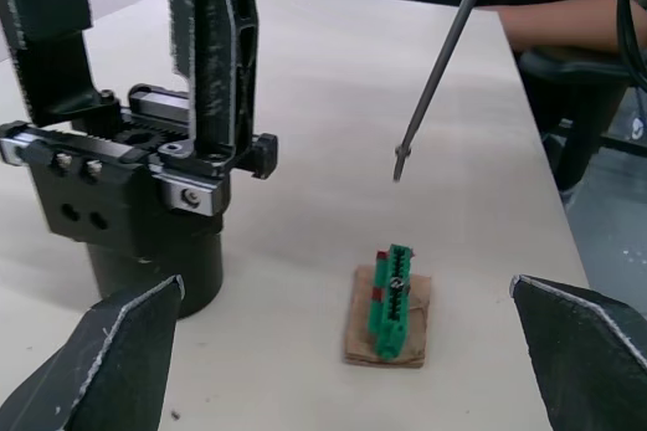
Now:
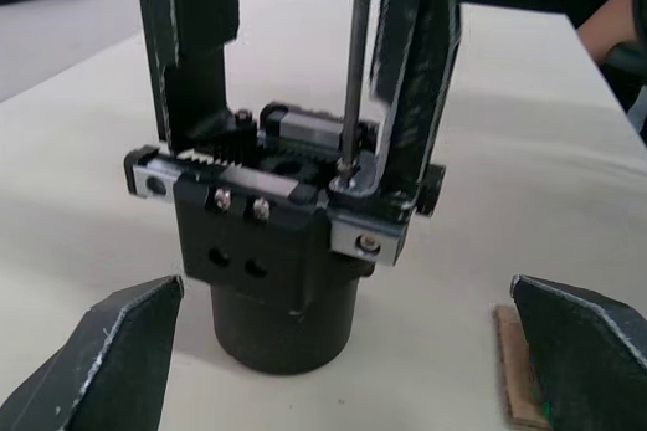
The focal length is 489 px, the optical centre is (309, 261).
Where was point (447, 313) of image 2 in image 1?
[314, 273]
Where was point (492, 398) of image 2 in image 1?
[335, 339]
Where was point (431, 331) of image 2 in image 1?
[297, 287]
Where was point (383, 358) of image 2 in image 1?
[249, 309]
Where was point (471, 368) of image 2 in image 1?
[324, 316]
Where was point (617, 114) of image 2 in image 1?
[520, 104]
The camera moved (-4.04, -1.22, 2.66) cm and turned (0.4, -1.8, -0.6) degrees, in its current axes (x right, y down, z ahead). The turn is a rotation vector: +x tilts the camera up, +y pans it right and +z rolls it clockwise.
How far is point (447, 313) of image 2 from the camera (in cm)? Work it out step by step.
Match in image 1: (314, 273)
Lens distortion: small
Corrected for the turn = (314, 273) rotated by (-0.4, 1.8, 0.6) degrees = (329, 277)
Disparity in x = 329 - 447 = -118 px
Pixels from centre = 329 - 309 = 20 px
Depth = (focal length * move right - pixels from centre * move ahead) / disparity = (489 * (-4.04) - 20 * 2.66) / (-118) = (-1975.56 - 53.2) / (-118) = -2028.76 / (-118) = 17.2 cm
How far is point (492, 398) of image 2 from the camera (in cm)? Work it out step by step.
Match in image 1: (335, 339)
Lens distortion: small
Corrected for the turn = (335, 339) rotated by (-0.4, 1.8, 0.6) degrees = (350, 343)
Disparity in x = 350 - 492 = -142 px
Pixels from centre = 350 - 309 = 41 px
Depth = (focal length * move right - pixels from centre * move ahead) / disparity = (489 * (-4.04) - 41 * 2.66) / (-142) = (-1975.56 - 109.06) / (-142) = -2084.62 / (-142) = 14.7 cm
